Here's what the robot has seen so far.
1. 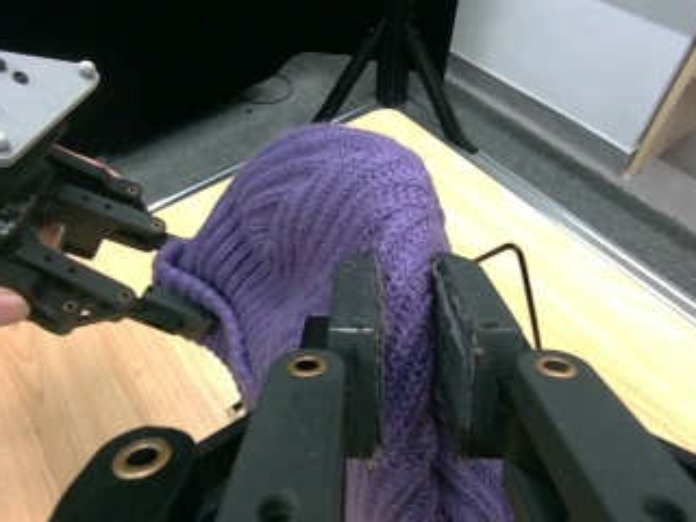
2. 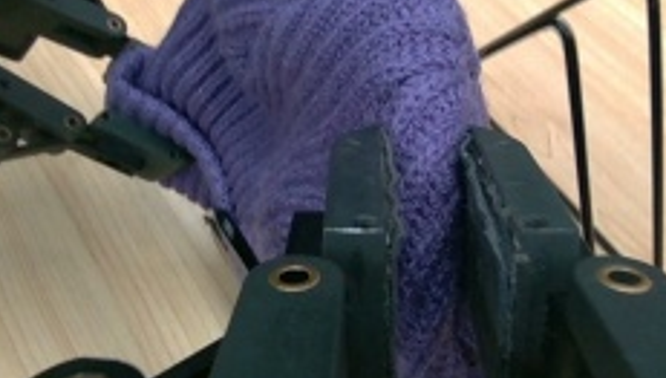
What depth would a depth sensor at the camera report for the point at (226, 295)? It's 12.3 inches away.
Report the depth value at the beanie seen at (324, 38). Somewhere near 5.1 inches.
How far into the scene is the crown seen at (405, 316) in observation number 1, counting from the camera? It's 3.8 inches away.
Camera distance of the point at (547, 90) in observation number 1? The point at (547, 90) in observation number 1 sits about 56.2 inches away.
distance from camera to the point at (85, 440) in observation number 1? Looks like 14.1 inches.
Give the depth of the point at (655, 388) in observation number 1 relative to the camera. 14.4 inches, roughly.
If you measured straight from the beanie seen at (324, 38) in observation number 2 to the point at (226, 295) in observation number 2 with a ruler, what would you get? approx 8.2 inches
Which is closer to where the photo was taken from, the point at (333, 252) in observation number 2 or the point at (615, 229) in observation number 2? The point at (333, 252) in observation number 2 is nearer.
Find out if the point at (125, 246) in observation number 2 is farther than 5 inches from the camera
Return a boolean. True
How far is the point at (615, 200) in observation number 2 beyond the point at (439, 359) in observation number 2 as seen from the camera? It's 8.8 inches deeper.
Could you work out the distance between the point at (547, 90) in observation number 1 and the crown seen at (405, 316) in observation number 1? I get 61.3 inches.
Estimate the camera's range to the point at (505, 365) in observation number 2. The depth is 3.1 inches.
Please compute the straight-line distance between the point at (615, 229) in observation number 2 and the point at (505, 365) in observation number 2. Around 10.4 inches, point to point.
